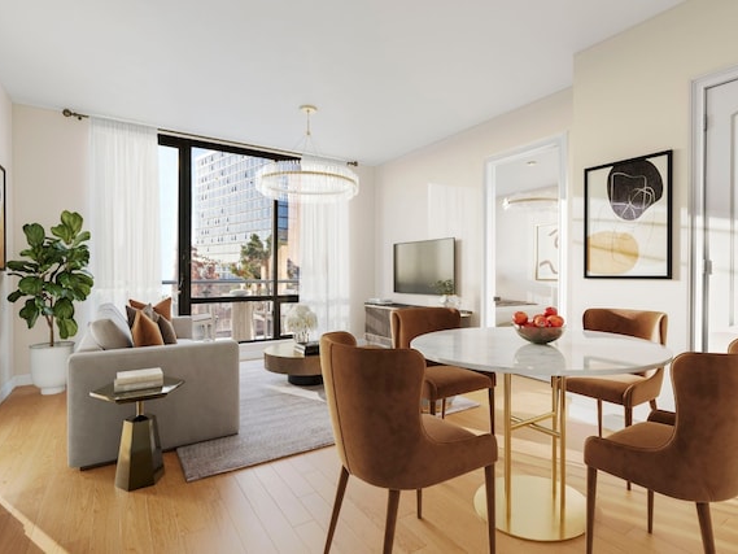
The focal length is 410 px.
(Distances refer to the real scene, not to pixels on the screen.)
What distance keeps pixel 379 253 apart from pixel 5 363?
458 centimetres

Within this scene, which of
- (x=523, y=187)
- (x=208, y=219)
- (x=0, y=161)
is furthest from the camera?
(x=523, y=187)

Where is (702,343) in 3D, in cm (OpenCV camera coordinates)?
(206, 41, 246)

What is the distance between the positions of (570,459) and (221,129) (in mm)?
4818

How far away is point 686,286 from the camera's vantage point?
2522 mm

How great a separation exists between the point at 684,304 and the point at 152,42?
4.12 metres

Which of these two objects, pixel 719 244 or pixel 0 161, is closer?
pixel 719 244

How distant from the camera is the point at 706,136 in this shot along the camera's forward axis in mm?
2447

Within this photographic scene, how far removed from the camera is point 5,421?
3270mm

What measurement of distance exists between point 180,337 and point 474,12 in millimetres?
3893

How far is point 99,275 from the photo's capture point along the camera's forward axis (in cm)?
453

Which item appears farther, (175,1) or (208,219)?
(208,219)

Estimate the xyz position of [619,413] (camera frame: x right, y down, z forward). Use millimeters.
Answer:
(1831, 995, 2930)

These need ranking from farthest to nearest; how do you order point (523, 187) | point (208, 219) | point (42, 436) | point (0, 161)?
1. point (523, 187)
2. point (208, 219)
3. point (0, 161)
4. point (42, 436)

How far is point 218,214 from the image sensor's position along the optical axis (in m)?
5.55

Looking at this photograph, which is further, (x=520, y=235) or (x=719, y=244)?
(x=520, y=235)

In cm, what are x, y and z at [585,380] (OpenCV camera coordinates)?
(123, 59, 229)

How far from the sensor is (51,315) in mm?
3982

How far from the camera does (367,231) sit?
6.60 metres

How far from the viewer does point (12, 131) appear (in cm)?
422

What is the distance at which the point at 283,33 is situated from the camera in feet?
9.81

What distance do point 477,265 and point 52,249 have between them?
4.32 metres

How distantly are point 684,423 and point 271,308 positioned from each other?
17.3 feet
